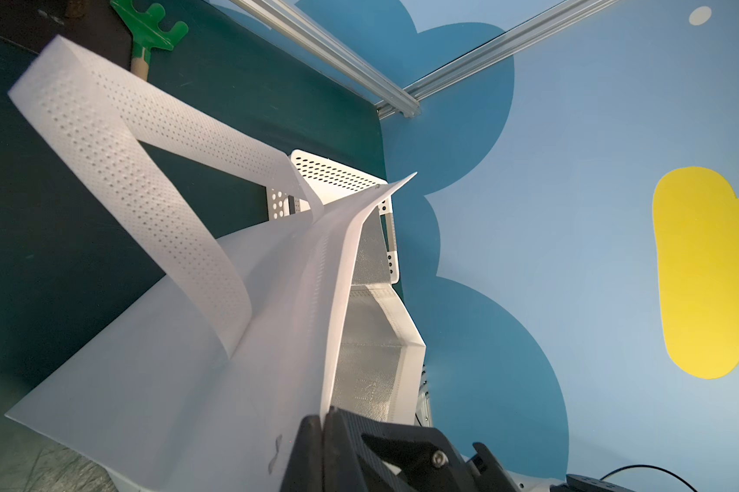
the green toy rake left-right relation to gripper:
left
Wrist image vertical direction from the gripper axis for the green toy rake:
up
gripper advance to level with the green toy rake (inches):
14
